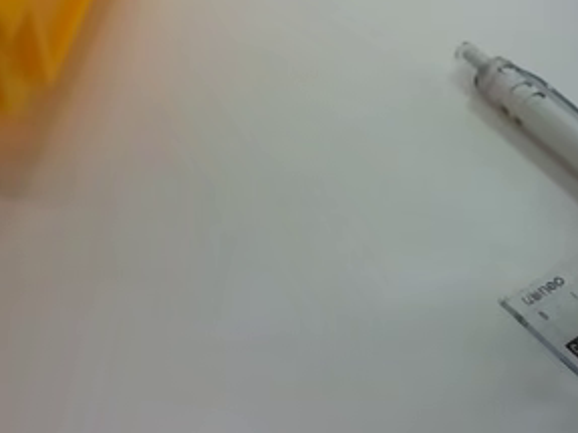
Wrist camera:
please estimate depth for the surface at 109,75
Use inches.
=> 13.4 inches.
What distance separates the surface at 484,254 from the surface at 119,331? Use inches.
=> 3.6 inches.
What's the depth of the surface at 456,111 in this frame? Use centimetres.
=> 33.5 centimetres.
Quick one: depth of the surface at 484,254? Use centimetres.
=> 30.3 centimetres.
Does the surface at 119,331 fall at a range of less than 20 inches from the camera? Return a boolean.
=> True
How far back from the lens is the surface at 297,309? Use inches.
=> 11.5 inches.
